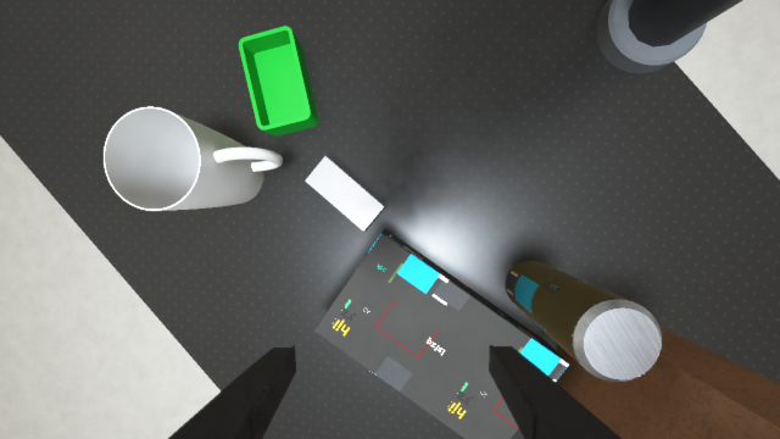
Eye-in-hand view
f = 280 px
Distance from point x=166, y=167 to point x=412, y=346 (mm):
295
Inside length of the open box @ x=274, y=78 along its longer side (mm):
88
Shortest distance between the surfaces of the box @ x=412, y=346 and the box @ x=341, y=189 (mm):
15
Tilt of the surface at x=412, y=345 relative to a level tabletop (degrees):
0
